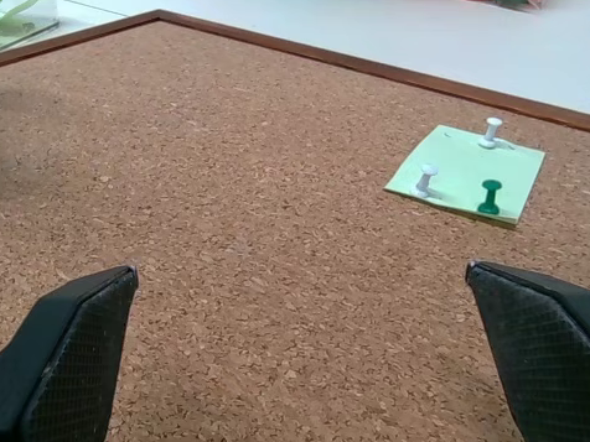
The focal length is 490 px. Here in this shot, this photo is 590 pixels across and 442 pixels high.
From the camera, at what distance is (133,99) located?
0.260 meters

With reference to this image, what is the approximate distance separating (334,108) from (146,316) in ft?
0.546

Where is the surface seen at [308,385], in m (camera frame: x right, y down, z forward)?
(0.003, 0.043, 0.124)

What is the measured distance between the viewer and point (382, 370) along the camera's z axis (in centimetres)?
13.0

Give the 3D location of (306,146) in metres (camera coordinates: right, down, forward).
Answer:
(0.005, -0.034, 0.227)

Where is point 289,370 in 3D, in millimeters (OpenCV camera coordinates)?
(-2, 40, 127)

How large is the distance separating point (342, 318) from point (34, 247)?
10.6 centimetres

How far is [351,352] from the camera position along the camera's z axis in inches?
5.27

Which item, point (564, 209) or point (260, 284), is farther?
point (564, 209)

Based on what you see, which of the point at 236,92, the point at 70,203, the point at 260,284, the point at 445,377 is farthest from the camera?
the point at 236,92

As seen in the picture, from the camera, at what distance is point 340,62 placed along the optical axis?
0.319 meters

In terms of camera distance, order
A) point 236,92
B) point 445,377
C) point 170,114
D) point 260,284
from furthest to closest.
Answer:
1. point 236,92
2. point 170,114
3. point 260,284
4. point 445,377

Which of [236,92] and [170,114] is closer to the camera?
[170,114]

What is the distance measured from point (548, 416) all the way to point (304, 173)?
0.474ft

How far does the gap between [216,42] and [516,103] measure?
201mm

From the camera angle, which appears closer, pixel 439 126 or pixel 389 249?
pixel 389 249

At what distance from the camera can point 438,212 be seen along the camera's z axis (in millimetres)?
192

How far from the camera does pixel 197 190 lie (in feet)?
0.633

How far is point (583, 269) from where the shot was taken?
0.170 metres

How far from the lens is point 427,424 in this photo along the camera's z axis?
0.119m

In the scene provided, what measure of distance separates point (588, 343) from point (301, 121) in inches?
7.65

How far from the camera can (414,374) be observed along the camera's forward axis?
0.425 feet

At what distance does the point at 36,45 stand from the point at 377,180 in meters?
0.260
